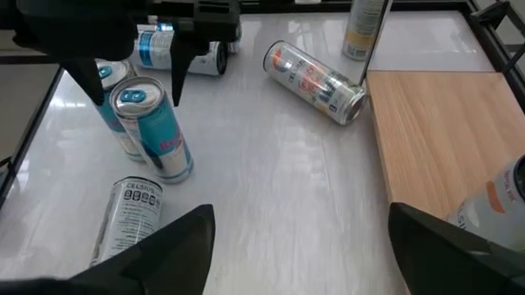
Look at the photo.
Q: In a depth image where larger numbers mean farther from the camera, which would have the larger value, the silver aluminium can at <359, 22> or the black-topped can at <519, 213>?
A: The silver aluminium can
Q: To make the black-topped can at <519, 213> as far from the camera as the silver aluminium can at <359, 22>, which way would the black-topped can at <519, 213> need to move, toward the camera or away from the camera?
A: Away from the camera
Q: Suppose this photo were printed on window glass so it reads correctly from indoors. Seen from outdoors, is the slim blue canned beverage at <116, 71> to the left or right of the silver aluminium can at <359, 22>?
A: Right
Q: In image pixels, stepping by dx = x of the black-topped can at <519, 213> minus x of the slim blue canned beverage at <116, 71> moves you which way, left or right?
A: Right
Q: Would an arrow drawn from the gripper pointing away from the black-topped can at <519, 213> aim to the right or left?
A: Left
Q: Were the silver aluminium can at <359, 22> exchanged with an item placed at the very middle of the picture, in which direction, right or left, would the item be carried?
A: Right
